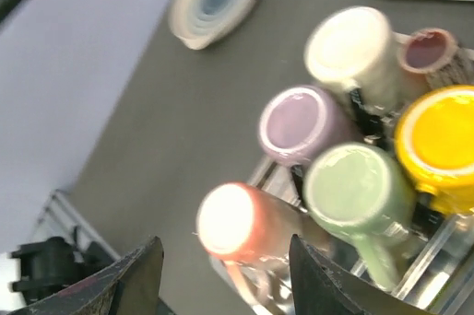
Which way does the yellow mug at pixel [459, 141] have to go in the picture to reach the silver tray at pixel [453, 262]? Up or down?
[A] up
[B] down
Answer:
[B] down
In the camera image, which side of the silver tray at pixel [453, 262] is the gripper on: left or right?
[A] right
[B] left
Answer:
[B] left
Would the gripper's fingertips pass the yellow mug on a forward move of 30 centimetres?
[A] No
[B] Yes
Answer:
[B] Yes
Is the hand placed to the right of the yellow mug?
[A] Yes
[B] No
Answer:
[B] No
